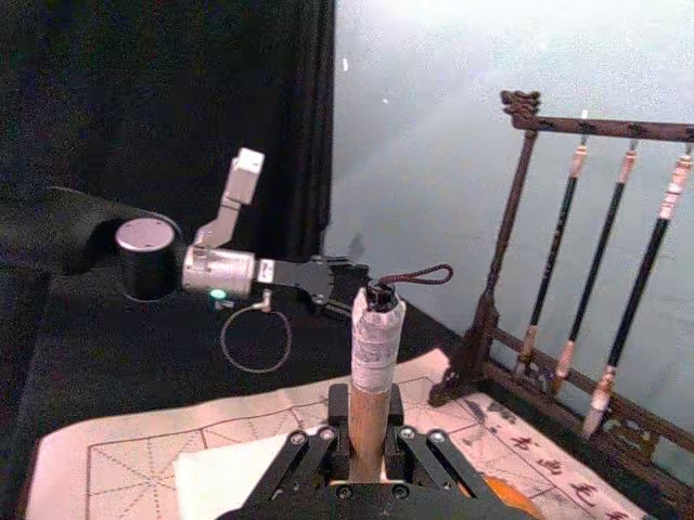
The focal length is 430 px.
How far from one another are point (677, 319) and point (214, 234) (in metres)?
0.503

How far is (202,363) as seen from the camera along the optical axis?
1.824 feet

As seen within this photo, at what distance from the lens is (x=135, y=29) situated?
0.863 meters

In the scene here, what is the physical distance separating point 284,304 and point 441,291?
0.282 meters

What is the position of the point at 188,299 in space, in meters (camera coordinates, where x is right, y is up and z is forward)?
(-0.272, -0.068, 0.741)

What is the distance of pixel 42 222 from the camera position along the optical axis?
0.437m

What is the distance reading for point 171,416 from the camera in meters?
0.451

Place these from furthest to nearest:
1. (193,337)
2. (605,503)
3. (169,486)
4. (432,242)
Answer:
1. (432,242)
2. (193,337)
3. (605,503)
4. (169,486)

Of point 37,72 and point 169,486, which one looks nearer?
point 169,486

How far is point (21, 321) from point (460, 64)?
95.0 cm

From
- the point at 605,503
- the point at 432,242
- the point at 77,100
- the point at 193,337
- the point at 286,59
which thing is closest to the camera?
the point at 605,503

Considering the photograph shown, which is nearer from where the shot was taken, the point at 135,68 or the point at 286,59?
the point at 135,68

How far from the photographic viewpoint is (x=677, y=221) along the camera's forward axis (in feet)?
1.452

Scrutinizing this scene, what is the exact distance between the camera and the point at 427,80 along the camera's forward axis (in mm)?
762

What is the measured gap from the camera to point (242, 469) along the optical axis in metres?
0.394

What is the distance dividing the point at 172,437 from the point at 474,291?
48.7cm

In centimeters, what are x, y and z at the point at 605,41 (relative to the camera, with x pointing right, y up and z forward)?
(30.5, 25.6, 49.4)

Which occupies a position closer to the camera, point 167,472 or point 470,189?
point 167,472

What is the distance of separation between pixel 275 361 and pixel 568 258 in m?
0.411

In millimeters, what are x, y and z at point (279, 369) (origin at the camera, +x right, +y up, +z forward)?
(-86, -145, 563)

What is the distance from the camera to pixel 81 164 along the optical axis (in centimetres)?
88.4

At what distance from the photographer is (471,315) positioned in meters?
0.704

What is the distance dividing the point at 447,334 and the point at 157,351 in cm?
45.1
